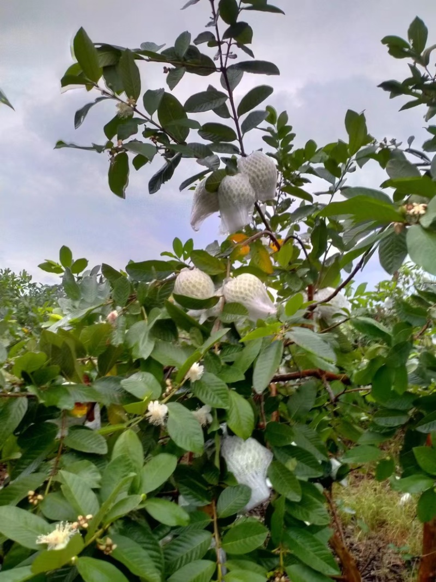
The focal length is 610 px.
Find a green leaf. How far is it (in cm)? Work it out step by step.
Location: (364, 210)
Edges: (324, 208), (401, 215)
Span in the image = √((401 - 324)² + (215 - 208)²) = 77 px
Physical span ≈ 11.8 cm
Distance = focal length · physical span / span in the image = 610 · 11.8 / 77 = 93.5 cm
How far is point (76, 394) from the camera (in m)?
1.010
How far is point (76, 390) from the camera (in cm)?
101.2
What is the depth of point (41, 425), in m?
1.005
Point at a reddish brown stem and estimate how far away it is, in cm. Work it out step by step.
Location: (312, 375)
Edges: (274, 376), (349, 378)
Span in the image = √((349 - 274)² + (378 - 376)²) = 75 px
Physical span ≈ 16.4 cm
Distance = focal length · physical span / span in the image = 610 · 16.4 / 75 = 133.4 cm
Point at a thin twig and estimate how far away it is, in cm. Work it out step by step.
Location: (341, 284)
Edges: (308, 311), (371, 249)
Span in the image = √((371 - 308)² + (311 - 249)²) = 88 px
Physical span ≈ 19.6 cm
Distance = focal length · physical span / span in the image = 610 · 19.6 / 88 = 135.9 cm
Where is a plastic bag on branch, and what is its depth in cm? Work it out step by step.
Location: (248, 466)
Edges: (235, 436), (263, 502)
Span in the image = √((263 - 235)² + (502 - 436)²) = 72 px
Physical span ≈ 12.2 cm
Distance = focal length · physical span / span in the image = 610 · 12.2 / 72 = 103.4 cm
